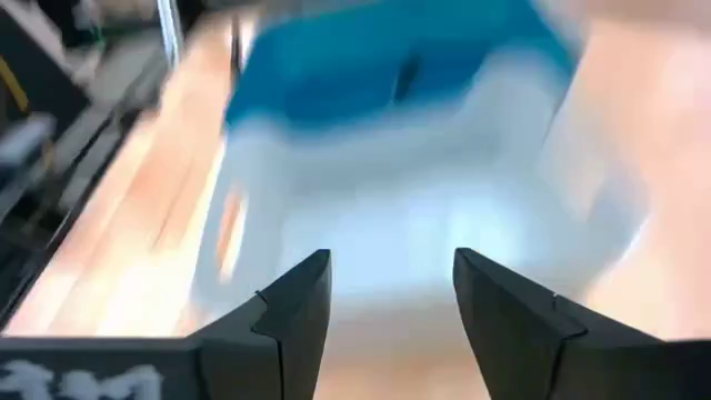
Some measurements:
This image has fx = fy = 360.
1. Next: the point at <390, 339> or the point at <427, 160>, which is closer to the camera?
the point at <390, 339>
2. Judging by depth only, is the point at <426, 91> nearer to the viewer than the point at <624, 181>? Answer yes or no.
no
3. the point at <97, 173> or the point at <550, 82> nearer to camera
the point at <550, 82>
4. Along the viewing direction, how far away is the point at <23, 220>?
13 inches
5. In three-dimensional space, how far apart are the point at <23, 220> and the point at <426, 91>?
15 inches
